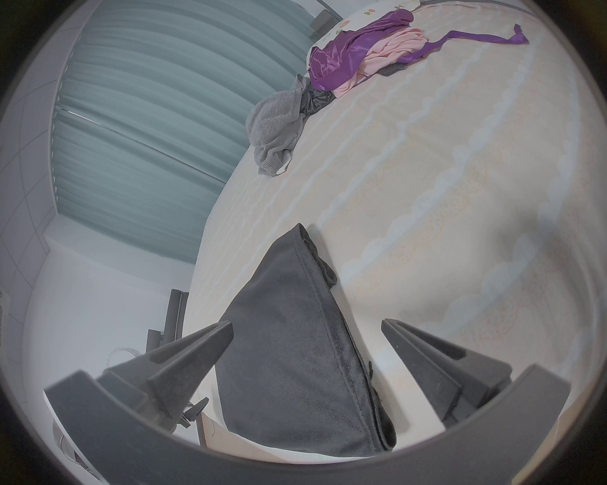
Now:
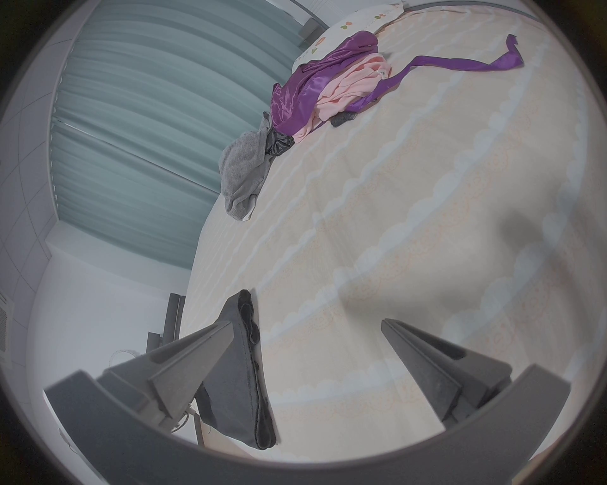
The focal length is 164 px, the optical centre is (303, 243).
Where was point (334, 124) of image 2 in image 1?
[385, 74]
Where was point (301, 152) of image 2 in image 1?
[349, 99]
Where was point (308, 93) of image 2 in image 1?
[356, 50]
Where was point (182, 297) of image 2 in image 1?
[185, 293]
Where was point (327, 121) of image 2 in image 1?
[375, 74]
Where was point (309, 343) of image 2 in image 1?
[447, 235]
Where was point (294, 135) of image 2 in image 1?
[336, 90]
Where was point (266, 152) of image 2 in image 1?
[301, 111]
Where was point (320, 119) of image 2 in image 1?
[365, 74]
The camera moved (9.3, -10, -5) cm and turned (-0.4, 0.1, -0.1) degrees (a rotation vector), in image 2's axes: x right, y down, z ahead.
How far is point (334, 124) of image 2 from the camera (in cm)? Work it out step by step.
Same point in image 1: (385, 74)
Lens distortion: too large to triangulate
Estimated depth: about 22.9 cm
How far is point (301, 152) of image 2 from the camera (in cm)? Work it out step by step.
Same point in image 1: (349, 99)
Lens distortion: too large to triangulate
Estimated depth: about 29.5 cm
